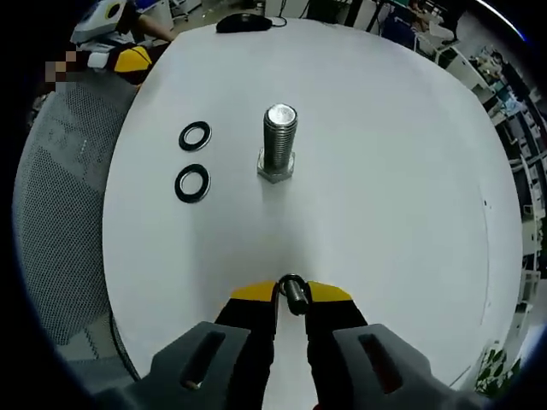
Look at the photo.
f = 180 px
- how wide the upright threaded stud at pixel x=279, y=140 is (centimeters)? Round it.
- 2cm
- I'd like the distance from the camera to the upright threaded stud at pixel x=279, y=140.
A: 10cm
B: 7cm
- A
